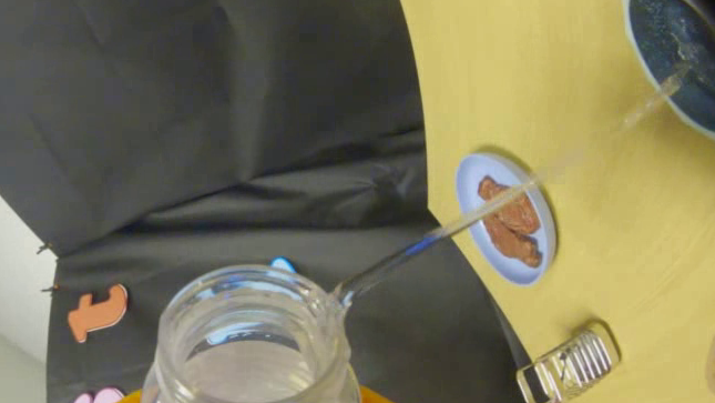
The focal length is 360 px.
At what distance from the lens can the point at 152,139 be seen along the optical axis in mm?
997

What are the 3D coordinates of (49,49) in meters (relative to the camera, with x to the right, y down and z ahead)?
(-0.819, -0.559, 0.678)

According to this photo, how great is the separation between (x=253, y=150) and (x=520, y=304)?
0.89 m

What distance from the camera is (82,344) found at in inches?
34.99

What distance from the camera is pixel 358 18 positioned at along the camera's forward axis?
87.8cm

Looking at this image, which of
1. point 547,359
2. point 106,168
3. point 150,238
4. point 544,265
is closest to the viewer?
point 547,359

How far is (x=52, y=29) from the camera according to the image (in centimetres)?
63.7

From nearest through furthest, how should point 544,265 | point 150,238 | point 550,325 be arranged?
1. point 544,265
2. point 550,325
3. point 150,238

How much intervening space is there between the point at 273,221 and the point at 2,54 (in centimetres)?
107.2

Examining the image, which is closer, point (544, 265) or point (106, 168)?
point (544, 265)

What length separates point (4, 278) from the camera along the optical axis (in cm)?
134.3

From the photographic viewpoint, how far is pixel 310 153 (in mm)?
1137

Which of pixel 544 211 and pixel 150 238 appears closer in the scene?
pixel 544 211

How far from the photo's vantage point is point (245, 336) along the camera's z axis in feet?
0.31

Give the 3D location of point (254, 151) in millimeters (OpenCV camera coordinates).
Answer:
(-312, -182, 1089)

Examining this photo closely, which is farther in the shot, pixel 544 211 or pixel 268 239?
pixel 268 239

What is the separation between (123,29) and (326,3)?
0.55m

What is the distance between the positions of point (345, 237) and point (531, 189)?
0.59 meters

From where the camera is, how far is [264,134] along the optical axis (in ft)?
3.48

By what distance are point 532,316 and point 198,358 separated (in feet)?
1.79

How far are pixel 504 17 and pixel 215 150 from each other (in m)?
0.98

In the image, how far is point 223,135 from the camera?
1.04m

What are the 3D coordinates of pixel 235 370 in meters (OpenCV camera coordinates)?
(-0.033, 0.055, 0.089)
